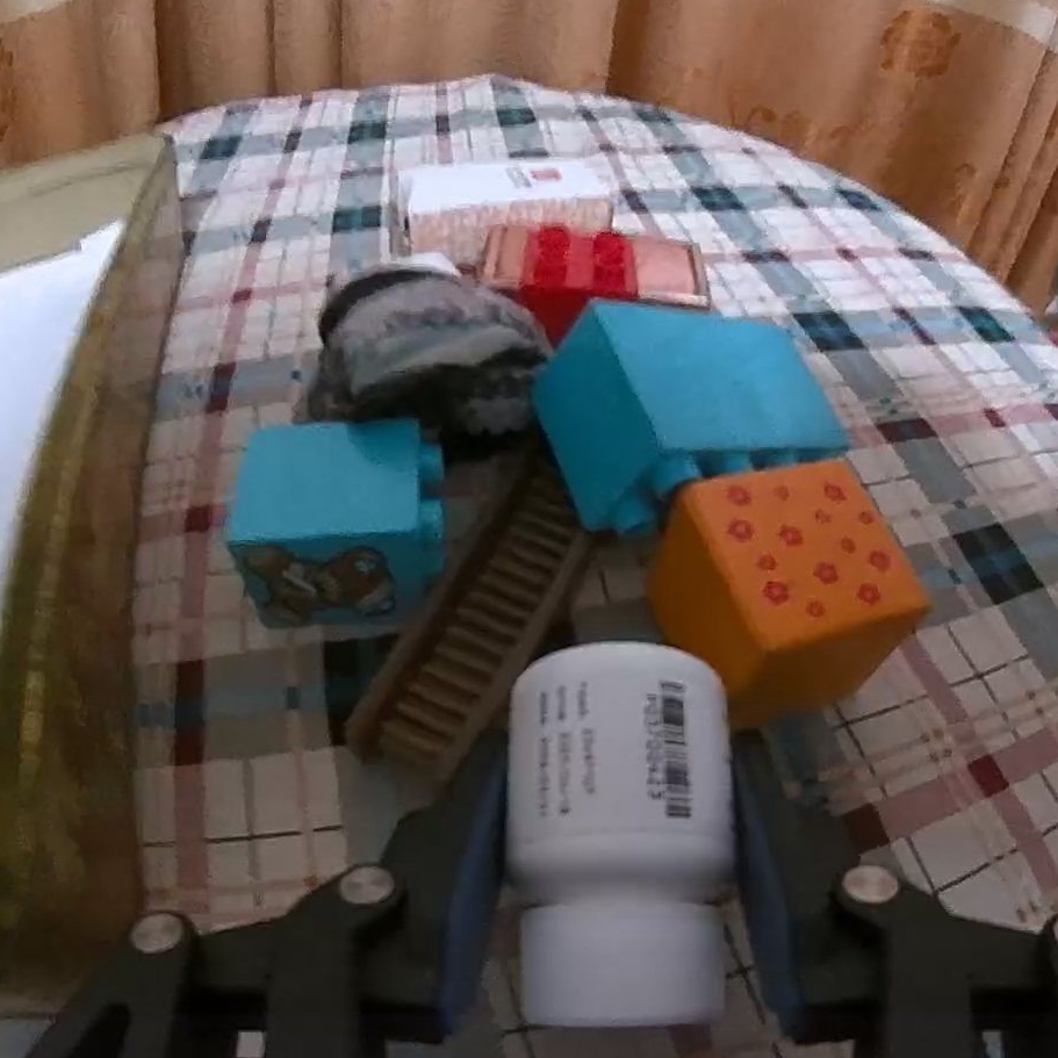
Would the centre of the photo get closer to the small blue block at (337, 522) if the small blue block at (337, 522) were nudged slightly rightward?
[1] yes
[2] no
[1] yes
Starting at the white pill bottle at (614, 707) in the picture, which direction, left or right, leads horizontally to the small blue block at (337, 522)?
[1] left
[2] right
[1] left
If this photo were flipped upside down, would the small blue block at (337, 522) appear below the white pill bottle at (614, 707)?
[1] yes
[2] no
[1] yes
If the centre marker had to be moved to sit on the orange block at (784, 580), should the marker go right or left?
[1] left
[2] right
[2] right
